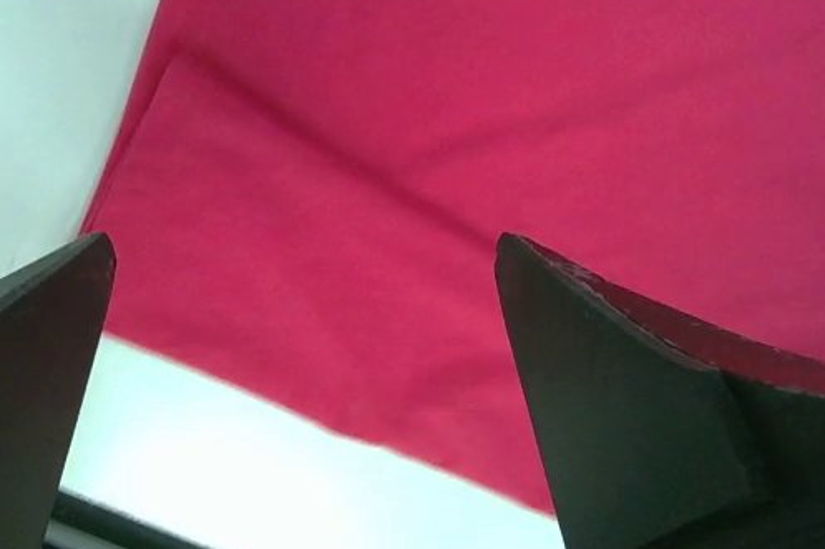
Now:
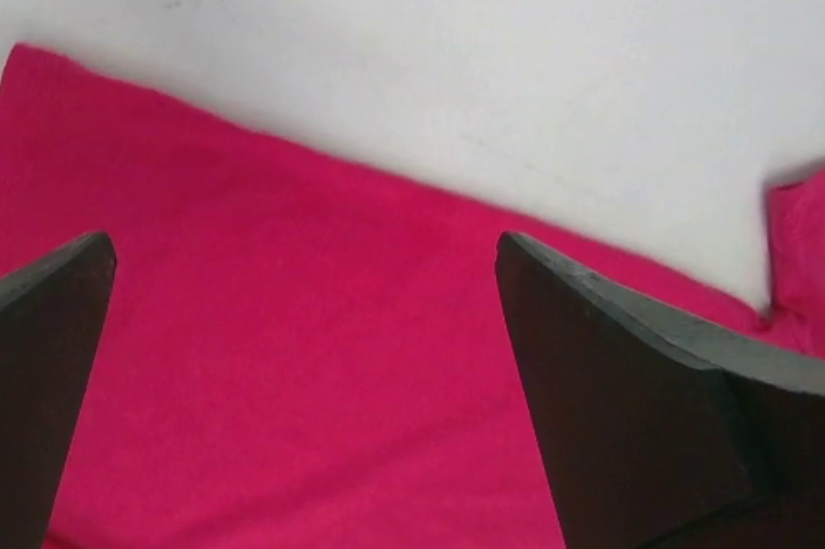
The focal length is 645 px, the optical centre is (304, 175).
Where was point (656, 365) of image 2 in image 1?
on the gripper
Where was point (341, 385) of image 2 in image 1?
out of view
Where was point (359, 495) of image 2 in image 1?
[624, 115]
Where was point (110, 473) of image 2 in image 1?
[358, 64]
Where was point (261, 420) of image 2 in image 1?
[526, 19]
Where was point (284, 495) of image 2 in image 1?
[542, 106]
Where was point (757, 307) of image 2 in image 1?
out of view
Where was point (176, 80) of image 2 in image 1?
out of view
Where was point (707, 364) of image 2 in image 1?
on the gripper
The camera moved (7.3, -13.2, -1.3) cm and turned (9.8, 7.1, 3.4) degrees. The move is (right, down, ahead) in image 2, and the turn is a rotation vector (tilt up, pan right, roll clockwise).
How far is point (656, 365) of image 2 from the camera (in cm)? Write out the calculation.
In image 1: it moves with the camera, so can't triangulate
Estimated depth ≈ 8.0 cm
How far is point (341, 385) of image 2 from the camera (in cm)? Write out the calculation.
In image 1: out of view, so can't triangulate
Estimated depth ≈ 29.1 cm
